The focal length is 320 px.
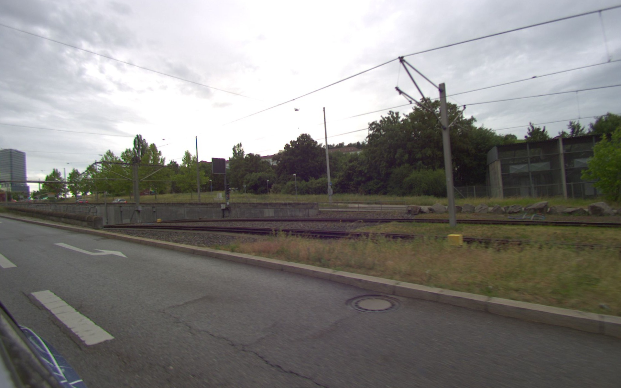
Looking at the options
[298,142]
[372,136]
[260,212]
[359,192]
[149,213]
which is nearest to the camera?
[260,212]

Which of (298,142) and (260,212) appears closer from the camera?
(260,212)

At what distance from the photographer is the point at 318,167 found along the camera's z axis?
6397cm

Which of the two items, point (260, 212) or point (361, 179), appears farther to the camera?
point (361, 179)

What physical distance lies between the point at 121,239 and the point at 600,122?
56547 millimetres

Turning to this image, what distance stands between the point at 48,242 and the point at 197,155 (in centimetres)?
4714

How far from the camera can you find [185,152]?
63.8 meters

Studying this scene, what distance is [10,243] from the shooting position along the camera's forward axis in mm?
11277

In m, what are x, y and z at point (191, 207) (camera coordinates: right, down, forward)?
(-14.03, 1.78, 39.82)

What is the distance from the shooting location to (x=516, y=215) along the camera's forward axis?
18430 mm

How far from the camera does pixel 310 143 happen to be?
64.7 m

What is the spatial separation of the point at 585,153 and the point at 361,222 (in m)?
33.0

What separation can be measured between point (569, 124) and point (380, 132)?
26.4m

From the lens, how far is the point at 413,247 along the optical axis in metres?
7.76

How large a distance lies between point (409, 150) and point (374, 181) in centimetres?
691

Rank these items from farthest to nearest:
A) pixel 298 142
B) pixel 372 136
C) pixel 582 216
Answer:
1. pixel 298 142
2. pixel 372 136
3. pixel 582 216

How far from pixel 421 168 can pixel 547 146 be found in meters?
15.8

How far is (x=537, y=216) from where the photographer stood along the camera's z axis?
17804mm

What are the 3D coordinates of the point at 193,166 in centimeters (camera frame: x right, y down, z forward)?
(-2208, -518, 6368)

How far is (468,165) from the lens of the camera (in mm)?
48723

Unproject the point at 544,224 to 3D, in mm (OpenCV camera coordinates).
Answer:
(10954, 1419, 14786)

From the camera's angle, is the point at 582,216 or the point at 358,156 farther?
the point at 358,156

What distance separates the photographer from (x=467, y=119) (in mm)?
48327
